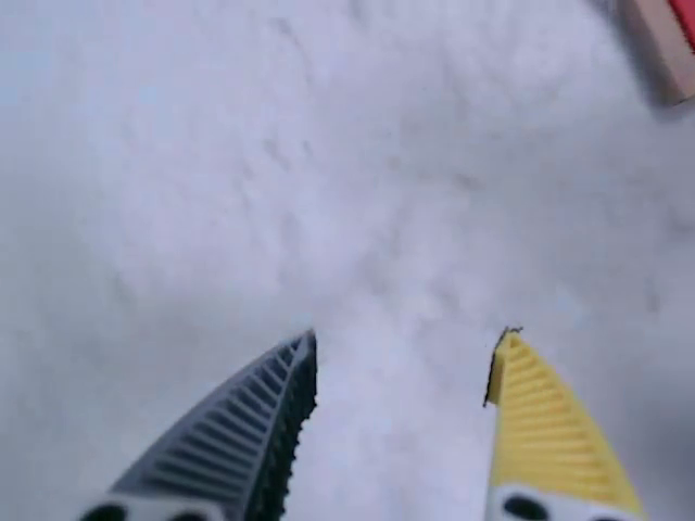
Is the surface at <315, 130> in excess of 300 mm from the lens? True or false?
false
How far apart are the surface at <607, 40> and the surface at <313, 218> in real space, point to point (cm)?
11.3 cm
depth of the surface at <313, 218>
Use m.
0.184 m
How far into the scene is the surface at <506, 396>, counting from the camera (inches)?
4.2 in
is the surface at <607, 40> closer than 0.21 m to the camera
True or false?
true
